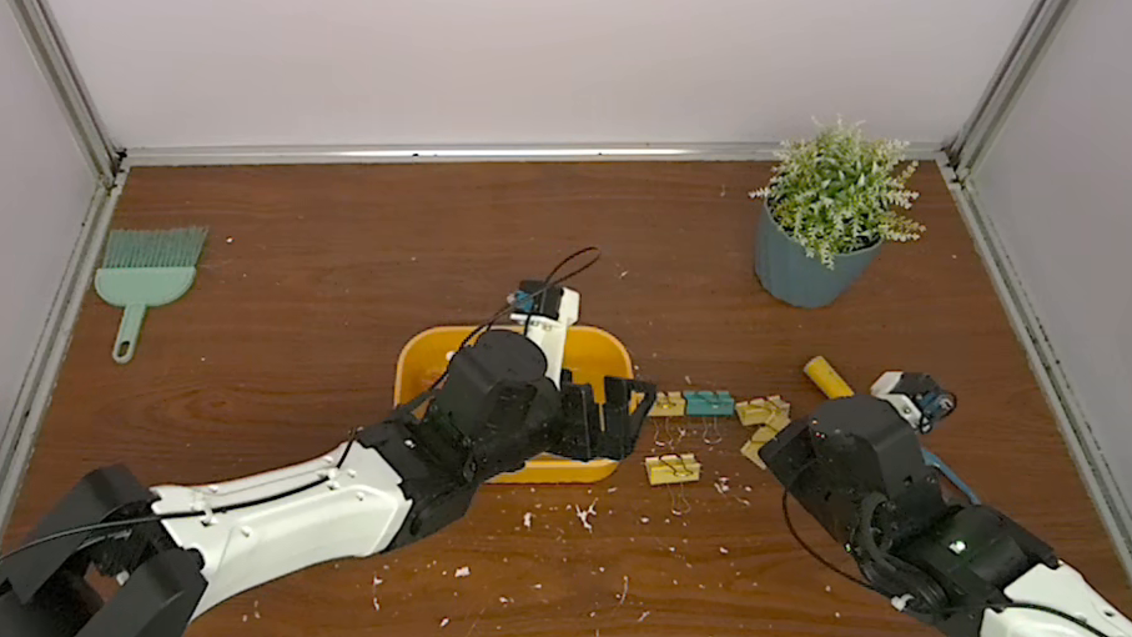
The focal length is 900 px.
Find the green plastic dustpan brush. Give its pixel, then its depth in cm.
(142, 270), 112.2 cm
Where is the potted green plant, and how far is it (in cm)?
(838, 190), 96.1 cm
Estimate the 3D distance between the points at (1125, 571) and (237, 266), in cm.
100.8
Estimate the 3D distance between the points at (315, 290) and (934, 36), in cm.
82.5
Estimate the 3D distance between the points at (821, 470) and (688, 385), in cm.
36.0
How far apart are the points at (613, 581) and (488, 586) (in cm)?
12.0
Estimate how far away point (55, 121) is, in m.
1.181
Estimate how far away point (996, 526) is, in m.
0.585
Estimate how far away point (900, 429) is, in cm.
60.9
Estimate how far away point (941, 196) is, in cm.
119.4
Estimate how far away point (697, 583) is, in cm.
86.7
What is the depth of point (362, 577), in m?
0.874
